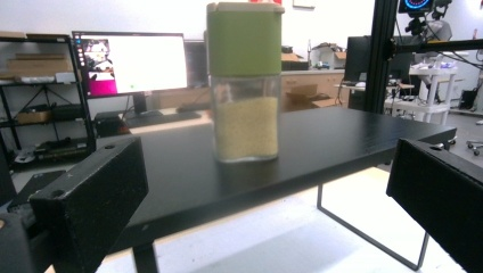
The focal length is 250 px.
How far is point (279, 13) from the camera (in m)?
0.19
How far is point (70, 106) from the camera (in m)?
2.47
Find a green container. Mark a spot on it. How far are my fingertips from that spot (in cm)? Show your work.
Where the fingertips would meet: pixel (262, 153), depth ≈ 11.4 cm
Green container: pixel (244, 24), depth ≈ 18.1 cm
Forward = object depth - fingertip depth = 18.1 - 11.4 = 6.7 cm
Right of the fingertips ≈ -0.8 cm
Down from the fingertips ≈ -9.0 cm
Straight-line distance = sqrt(forward^2 + right^2 + down^2) = sqrt(6.7^2 + (-0.8)^2 + (-9.0)^2) = 11.2 cm
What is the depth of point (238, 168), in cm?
20.2
